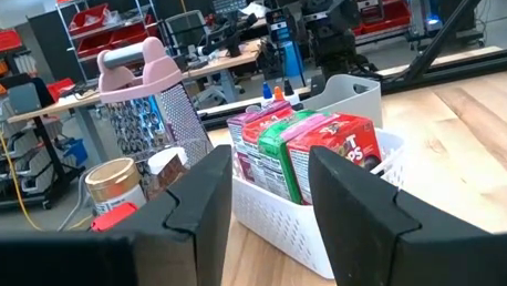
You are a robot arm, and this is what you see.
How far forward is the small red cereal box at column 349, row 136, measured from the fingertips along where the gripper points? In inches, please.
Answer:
approximately 7.4 inches
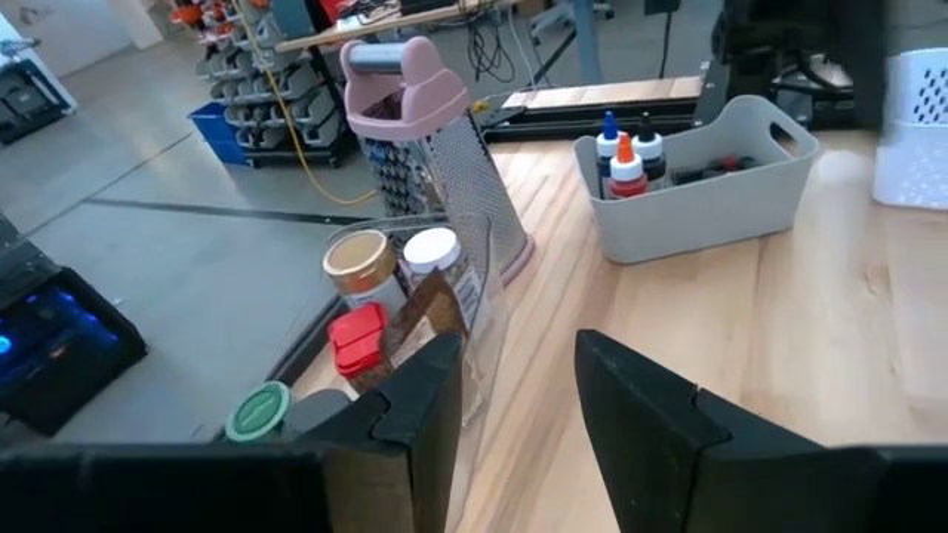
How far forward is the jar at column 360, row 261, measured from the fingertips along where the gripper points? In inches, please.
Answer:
approximately 11.0 inches
